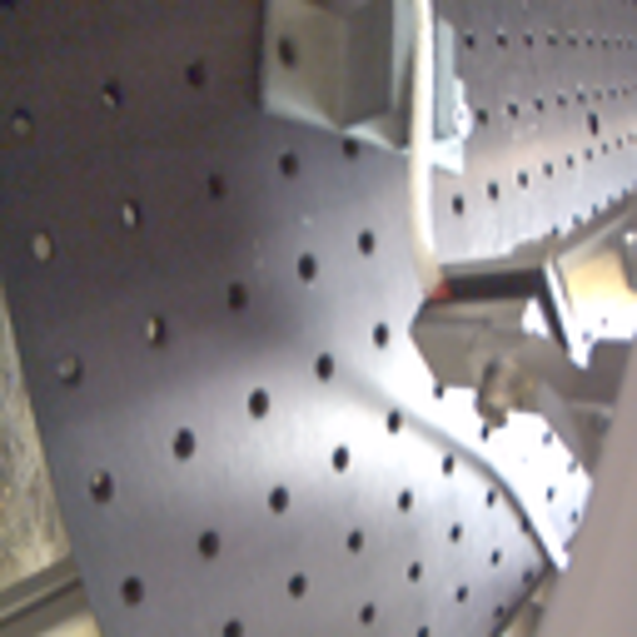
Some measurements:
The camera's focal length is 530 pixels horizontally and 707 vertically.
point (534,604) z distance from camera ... 24.6 cm
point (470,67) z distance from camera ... 20.5 cm
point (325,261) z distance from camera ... 16.7 cm
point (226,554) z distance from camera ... 15.0 cm
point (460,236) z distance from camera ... 20.4 cm
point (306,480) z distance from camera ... 16.5 cm
